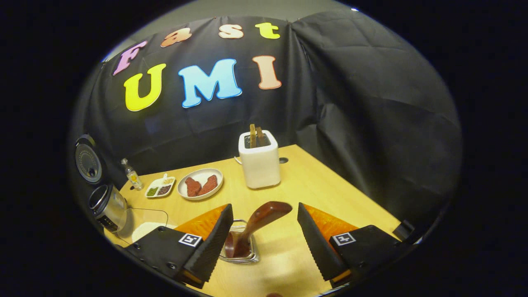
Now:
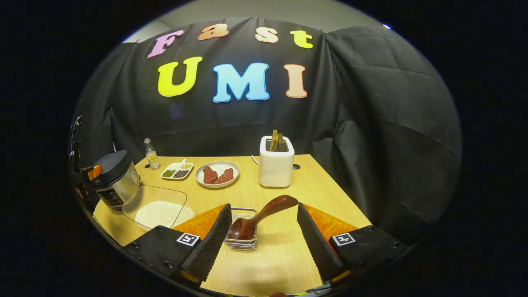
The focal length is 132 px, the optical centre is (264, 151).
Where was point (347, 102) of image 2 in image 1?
[324, 86]
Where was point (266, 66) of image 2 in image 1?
[234, 61]
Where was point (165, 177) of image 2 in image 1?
[149, 196]
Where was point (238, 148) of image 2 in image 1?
[218, 152]
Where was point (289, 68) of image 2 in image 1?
[258, 60]
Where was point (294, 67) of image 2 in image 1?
[263, 58]
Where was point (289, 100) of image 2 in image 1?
[264, 92]
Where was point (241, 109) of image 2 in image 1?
[214, 110]
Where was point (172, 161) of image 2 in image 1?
[154, 178]
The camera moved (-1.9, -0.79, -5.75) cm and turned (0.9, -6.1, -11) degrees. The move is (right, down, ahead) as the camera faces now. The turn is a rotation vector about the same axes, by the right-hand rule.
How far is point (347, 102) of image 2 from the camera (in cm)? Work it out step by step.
Match in image 1: (324, 86)
Lens distortion: too large to triangulate
Estimated depth ≈ 76.1 cm
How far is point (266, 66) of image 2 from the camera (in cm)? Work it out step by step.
Match in image 1: (234, 61)
Lens distortion: too large to triangulate
Estimated depth ≈ 72.9 cm
